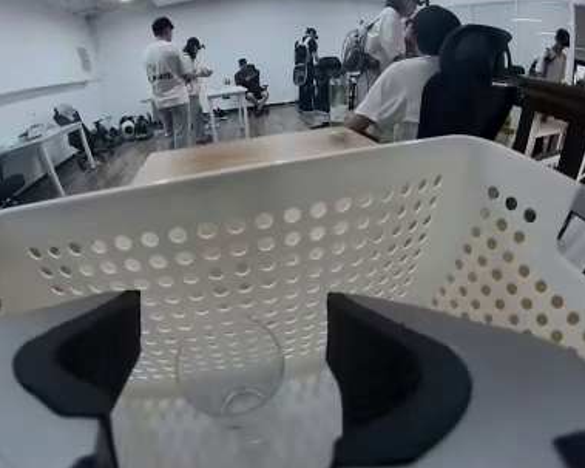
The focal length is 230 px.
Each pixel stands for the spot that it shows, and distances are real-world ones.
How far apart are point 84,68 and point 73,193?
3.511 metres

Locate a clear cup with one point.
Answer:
(229, 376)

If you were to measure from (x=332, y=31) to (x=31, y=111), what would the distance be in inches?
255.55

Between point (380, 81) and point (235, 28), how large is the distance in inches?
208.16

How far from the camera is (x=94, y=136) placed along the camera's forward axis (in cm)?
275.5

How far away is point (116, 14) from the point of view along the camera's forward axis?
8.828 ft

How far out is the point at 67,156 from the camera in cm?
280.4

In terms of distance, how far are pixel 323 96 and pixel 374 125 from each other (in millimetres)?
2643

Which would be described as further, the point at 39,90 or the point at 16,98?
the point at 39,90

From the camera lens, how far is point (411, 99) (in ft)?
2.401

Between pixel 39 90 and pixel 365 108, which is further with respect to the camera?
pixel 39 90

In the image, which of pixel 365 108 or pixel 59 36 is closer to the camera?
pixel 365 108

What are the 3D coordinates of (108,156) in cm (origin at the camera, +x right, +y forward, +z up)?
(-304.4, 295.3, 120.4)

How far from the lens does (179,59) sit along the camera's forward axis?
61.58 inches

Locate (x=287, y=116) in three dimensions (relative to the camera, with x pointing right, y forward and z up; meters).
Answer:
(-0.010, 4.327, 2.319)

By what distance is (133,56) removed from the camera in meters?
3.440

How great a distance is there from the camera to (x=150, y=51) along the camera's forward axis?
1417mm

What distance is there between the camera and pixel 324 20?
423.2cm
